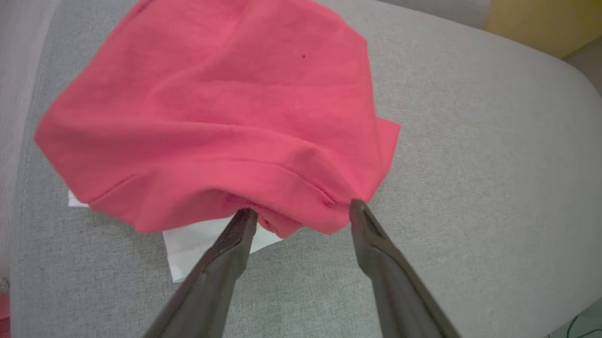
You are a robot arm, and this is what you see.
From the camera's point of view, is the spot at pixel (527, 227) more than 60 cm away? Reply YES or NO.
NO.
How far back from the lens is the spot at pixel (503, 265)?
Around 31.2 cm.
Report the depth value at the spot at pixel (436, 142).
Around 33.2 cm.
